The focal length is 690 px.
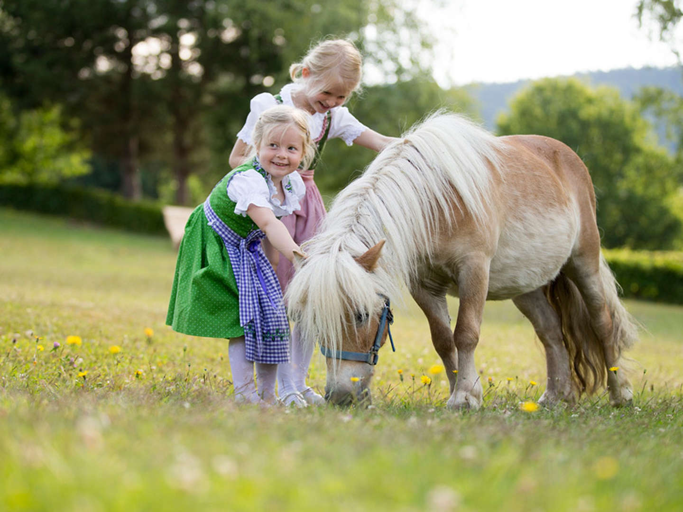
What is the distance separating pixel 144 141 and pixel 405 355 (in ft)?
112

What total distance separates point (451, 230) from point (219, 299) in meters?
1.51

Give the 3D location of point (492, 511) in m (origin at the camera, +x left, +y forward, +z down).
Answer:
(-0.36, 1.65, 0.61)

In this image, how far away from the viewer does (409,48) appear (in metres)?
32.0

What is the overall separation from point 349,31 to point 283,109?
27.6 metres

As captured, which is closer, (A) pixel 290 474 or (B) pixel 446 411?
(A) pixel 290 474

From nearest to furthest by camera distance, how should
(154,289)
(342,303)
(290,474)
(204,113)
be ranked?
1. (290,474)
2. (342,303)
3. (154,289)
4. (204,113)

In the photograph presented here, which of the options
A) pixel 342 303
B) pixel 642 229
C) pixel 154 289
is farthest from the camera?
pixel 642 229

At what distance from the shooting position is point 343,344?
3.76 meters

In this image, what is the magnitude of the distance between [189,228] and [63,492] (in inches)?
119

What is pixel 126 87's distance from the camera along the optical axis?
1399 inches

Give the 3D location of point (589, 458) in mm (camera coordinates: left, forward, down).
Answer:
(-847, 2367, 690)

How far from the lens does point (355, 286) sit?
3.60 meters

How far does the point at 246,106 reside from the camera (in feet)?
111

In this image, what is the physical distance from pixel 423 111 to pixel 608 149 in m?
26.3

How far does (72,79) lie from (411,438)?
36148 millimetres

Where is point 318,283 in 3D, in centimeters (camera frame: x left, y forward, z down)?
(12, 360, 14)

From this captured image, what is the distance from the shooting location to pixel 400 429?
264 centimetres

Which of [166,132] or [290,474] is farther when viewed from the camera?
[166,132]

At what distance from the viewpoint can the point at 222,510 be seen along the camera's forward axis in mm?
1493

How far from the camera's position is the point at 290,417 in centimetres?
284

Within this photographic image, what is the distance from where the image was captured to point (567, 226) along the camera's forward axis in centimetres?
547

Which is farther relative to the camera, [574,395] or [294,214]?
[574,395]
